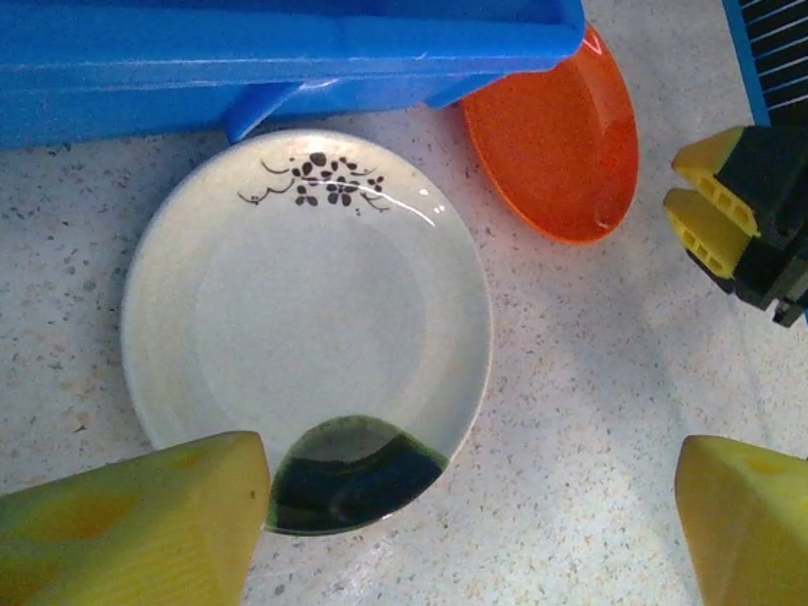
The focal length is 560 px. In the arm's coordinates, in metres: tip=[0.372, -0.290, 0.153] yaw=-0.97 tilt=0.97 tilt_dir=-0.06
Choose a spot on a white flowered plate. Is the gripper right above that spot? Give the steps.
White flowered plate: pixel (304, 324)
Going straight down, the gripper lands at: (208, 426)
Offset right in the picture: about 0.033 m
Offset up in the picture: about 0.038 m
Picture right, in the arm's axes = (cos(yaw), sin(yaw)) = (cos(-0.97), sin(-0.97)) = (0.565, -0.825)
Picture up, in the arm's axes = (-sin(yaw), cos(yaw)) = (0.825, 0.565)
Move = offset right * picture right + offset up * picture up = 0.033 * (0.565, -0.825) + 0.038 * (0.825, 0.565) = (0.050, -0.006) m
Goal = tip + move = (0.372, -0.290) + (0.050, -0.006) = (0.422, -0.296) m
Distance to move = sqrt(0.050^2 + (-0.006)^2) = 0.050 m
Lined up (within 0.02 m)? 0.050 >= 0.02, so no
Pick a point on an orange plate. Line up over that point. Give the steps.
Orange plate: pixel (557, 143)
Going straight down, the gripper lands at: (208, 426)
Offset right in the picture: about 0.180 m
Offset up in the picture: about 0.158 m
Picture right, in the arm's axes = (cos(yaw), sin(yaw)) = (cos(-0.97), sin(-0.97)) = (0.565, -0.825)
Picture up, in the arm's axes = (-sin(yaw), cos(yaw)) = (0.825, 0.565)
Move = offset right * picture right + offset up * picture up = 0.180 * (0.565, -0.825) + 0.158 * (0.825, 0.565) = (0.232, -0.059) m
Goal = tip + move = (0.372, -0.290) + (0.232, -0.059) = (0.604, -0.349) m
Distance to move = sqrt(0.232^2 + (-0.059)^2) = 0.239 m
Lined up to begin with (within 0.02 m)? 0.239 >= 0.02, so no
